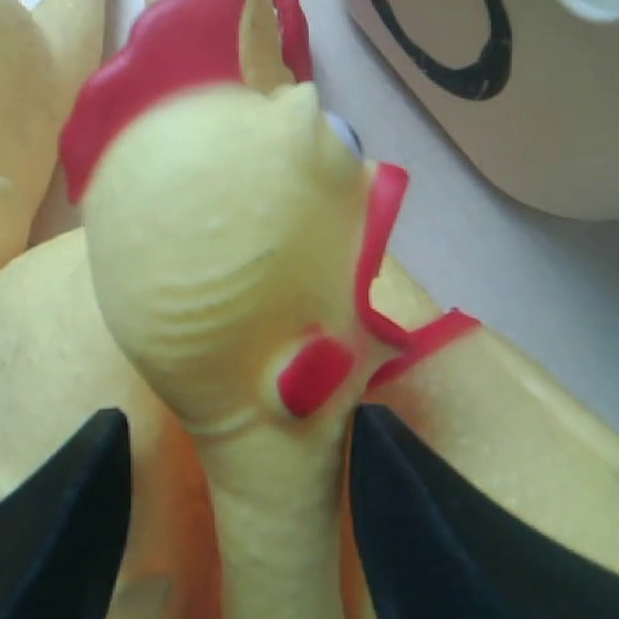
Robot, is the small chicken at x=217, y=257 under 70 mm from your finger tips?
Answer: Yes.
